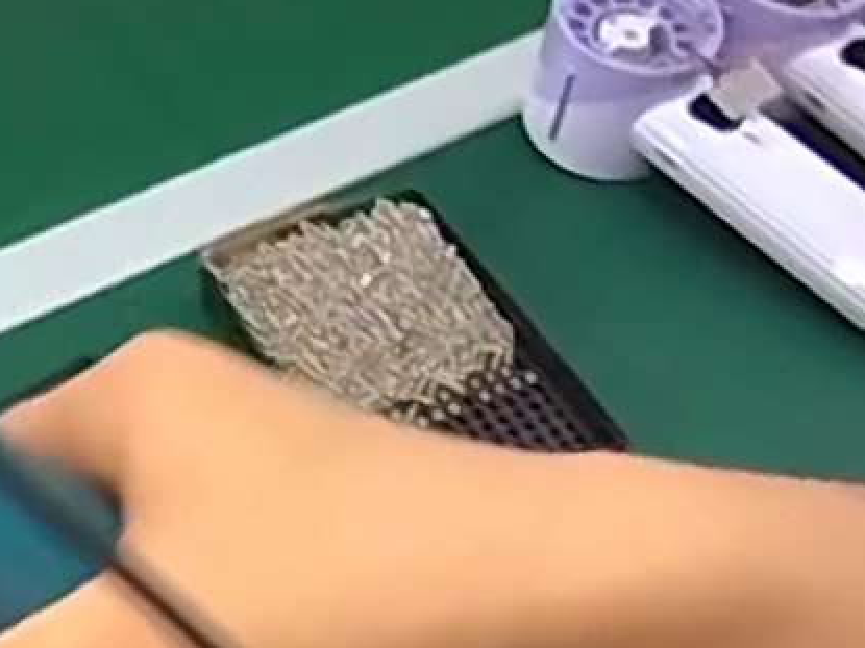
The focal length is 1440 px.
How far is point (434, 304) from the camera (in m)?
0.484
